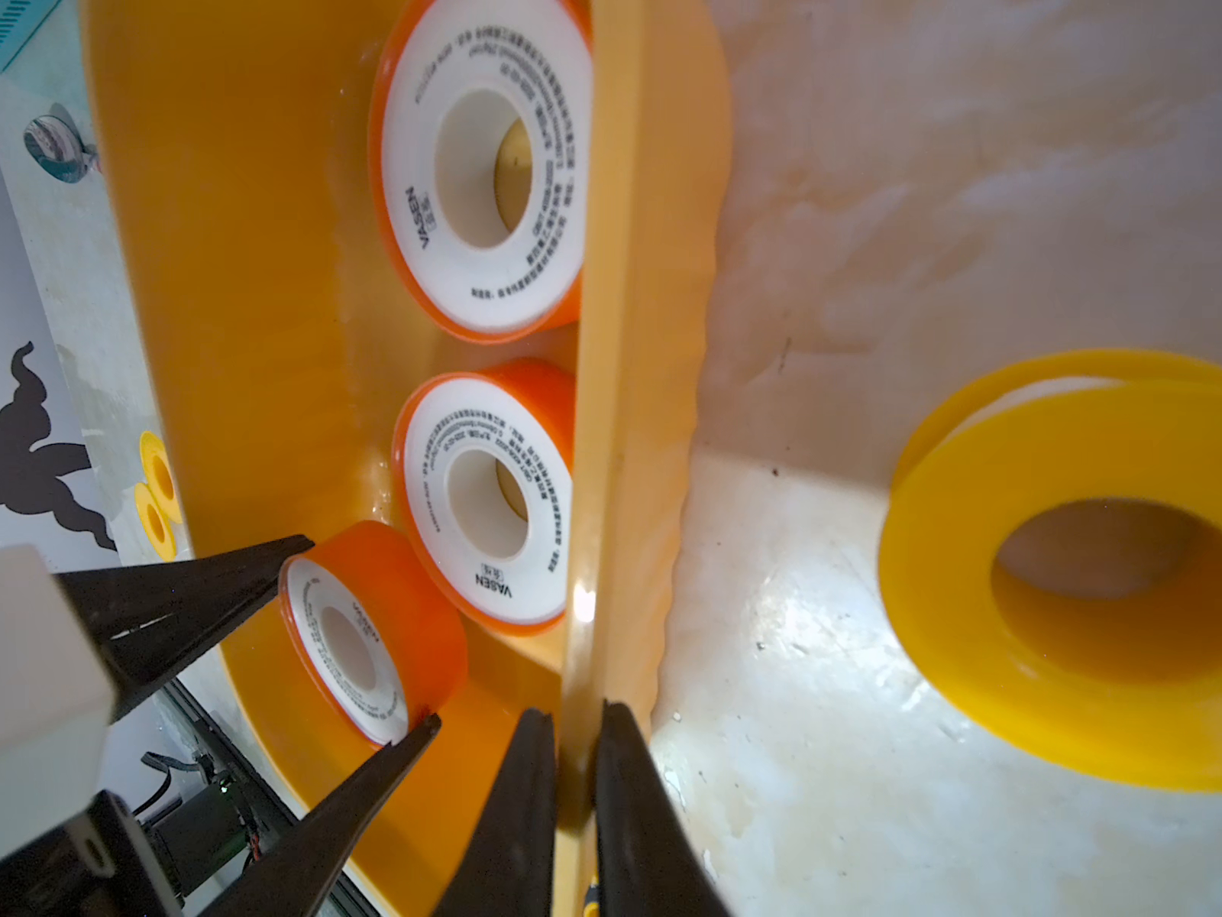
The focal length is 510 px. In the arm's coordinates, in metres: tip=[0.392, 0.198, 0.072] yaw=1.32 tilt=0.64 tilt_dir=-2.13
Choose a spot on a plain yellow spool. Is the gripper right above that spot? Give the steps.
Plain yellow spool: at (1164, 685)
Where the gripper would land: (705, 593)
Error right in the image ~ 0.076 m
Error up in the image ~ 0.025 m, ignoring height (the point only appears below the landing spot because of the viewpoint)
Image right, in the arm's axes = (cos(yaw), sin(yaw)) = (cos(1.32), sin(1.32)) = (0.248, 0.969)
Image up, in the arm's axes = (-sin(yaw), cos(yaw)) = (-0.969, 0.248)
Move = error right * image right + error up * image up = 0.076 * (0.248, 0.969) + 0.025 * (-0.969, 0.248) = (-0.005, 0.080) m
Target = tip + move = (0.392, 0.198) + (-0.005, 0.080) = (0.387, 0.278) m
Distance to move = sqrt((-0.005)**2 + 0.080**2) = 0.080 m
Lined up (within 0.02 m)? 0.080 >= 0.02, so no
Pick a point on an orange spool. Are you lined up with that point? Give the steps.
Orange spool: at (374, 628)
Where the gripper would land: (705, 593)
Error right in the image ~ -0.081 m
Error up in the image ~ -0.016 m
Image right, in the arm's axes = (cos(yaw), sin(yaw)) = (cos(1.32), sin(1.32)) = (0.248, 0.969)
Image up, in the arm's axes = (-sin(yaw), cos(yaw)) = (-0.969, 0.248)
Move = error right * image right + error up * image up = -0.081 * (0.248, 0.969) + (-0.016) * (-0.969, 0.248) = (-0.005, -0.082) m
Target = tip + move = (0.392, 0.198) + (-0.005, -0.082) = (0.387, 0.116) m
Distance to move = sqrt((-0.005)**2 + (-0.082)**2) = 0.082 m
Lined up (within 0.02 m)? 0.082 >= 0.02, so no
